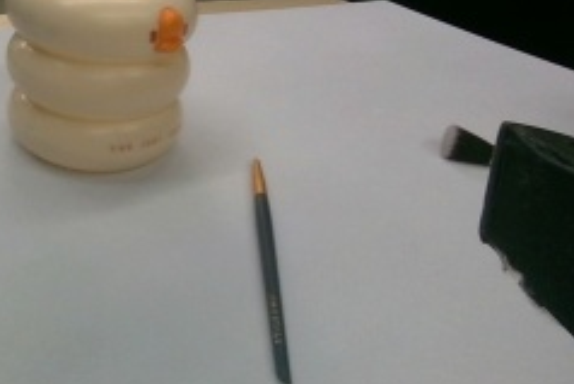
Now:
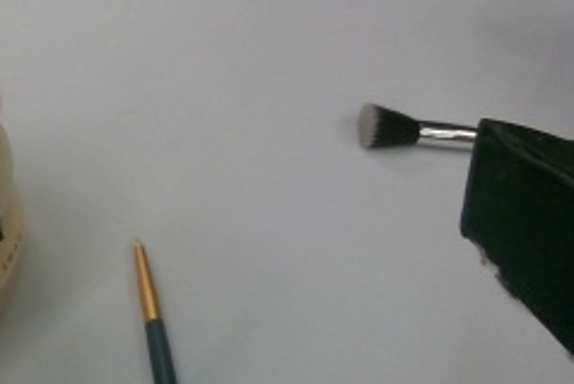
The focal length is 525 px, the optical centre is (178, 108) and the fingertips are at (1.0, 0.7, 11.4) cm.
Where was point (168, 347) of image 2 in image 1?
[269, 213]
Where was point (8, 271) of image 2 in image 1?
[167, 141]
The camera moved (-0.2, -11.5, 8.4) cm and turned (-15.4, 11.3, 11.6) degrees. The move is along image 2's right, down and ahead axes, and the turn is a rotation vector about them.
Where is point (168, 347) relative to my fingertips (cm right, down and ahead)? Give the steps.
Same point in image 1: (269, 213)
Lens distortion: small
Corrected for the turn = (269, 213) rotated by (15.4, -11.3, -11.6) degrees = (169, 61)
Shift in y = 61 − 347 = -286 px
Pixels from centre = 61 − 108 = -47 px
Depth = (focal length × move down − pixels from centre × move ahead) ÷ shift = (525 × (-11.5) − (-47) × 8.4) ÷ (-286) = (-6037.5 − (-394.8)) ÷ (-286) = -5642.7 ÷ (-286) = 19.7 cm
Right of the camera = (x − centre x) × depth ÷ focal length = (168 − 178) × 19.7 ÷ 525 = -0.4 cm
Down from the camera = (y − centre y) × depth ÷ focal length = (347 − 108) × 19.7 ÷ 525 = 9.0 cm
From the fingertips = (right, down, depth) − fingertips = (-0.4, 9.0, 19.7) − (1.0, 0.7, 11.4) = (-1.4, 8.3, 8.3) cm
Is that point where the fingertips would close? no
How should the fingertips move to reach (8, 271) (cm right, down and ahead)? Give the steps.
Same point in image 1: (167, 141)
Lens distortion: small
Corrected for the turn = (167, 141) rotated by (15.4, -11.3, -11.6) degrees = (53, 10)
Shift in y = 10 − 271 = -261 px
Pixels from centre = 10 − 108 = -98 px
Depth = (focal length × move down − pixels from centre × move ahead) ÷ shift = (525 × (-11.5) − (-98) × 8.4) ÷ (-261) = (-6037.5 − (-823.2)) ÷ (-261) = -5214.3 ÷ (-261) = 20.0 cm
Right of the camera = (x − centre x) × depth ÷ focal length = (8 − 178) × 20.0 ÷ 525 = -6.5 cm
Down from the camera = (y − centre y) × depth ÷ focal length = (271 − 108) × 20.0 ÷ 525 = 6.2 cm
From the fingertips = (right, down, depth) − fingertips = (-6.5, 6.2, 20.0) − (1.0, 0.7, 11.4) = (-7.5, 5.5, 8.6) cm
Is that point where the fingertips would close? no
